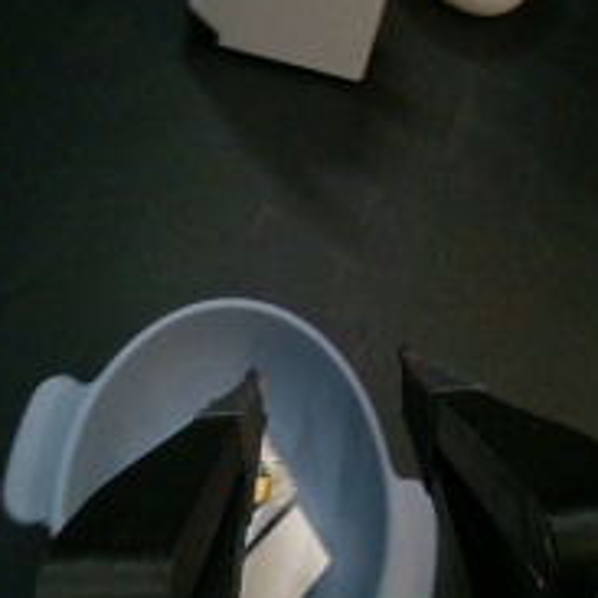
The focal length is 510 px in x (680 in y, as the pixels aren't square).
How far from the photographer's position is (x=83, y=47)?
1.006ft

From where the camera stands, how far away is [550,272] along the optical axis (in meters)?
0.304

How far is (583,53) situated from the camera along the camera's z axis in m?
0.371

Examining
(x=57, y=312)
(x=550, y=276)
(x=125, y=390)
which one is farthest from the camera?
(x=550, y=276)

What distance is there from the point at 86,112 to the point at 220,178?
0.080 metres

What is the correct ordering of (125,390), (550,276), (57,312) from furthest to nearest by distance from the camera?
(550,276)
(57,312)
(125,390)

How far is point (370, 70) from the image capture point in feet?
1.097

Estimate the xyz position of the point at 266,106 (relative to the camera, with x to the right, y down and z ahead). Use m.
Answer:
(-0.019, -0.087, 0.312)

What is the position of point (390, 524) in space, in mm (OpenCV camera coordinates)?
(36, 67, 200)

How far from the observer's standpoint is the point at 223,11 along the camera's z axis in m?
0.301

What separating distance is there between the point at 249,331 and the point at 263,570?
0.075 meters

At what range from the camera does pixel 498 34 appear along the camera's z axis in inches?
14.32

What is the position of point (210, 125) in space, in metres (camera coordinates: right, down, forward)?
(-0.051, -0.076, 0.302)

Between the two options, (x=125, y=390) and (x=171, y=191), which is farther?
(x=171, y=191)

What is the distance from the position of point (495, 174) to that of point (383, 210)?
0.265 ft

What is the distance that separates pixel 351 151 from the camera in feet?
1.019

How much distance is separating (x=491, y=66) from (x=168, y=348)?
10.60 inches

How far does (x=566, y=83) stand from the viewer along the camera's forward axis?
1.177 ft

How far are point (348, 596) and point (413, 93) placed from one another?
237mm

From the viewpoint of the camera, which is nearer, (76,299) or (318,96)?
(76,299)

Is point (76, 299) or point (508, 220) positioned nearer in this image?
point (76, 299)

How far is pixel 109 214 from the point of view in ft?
0.901

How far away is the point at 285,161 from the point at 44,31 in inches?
6.01
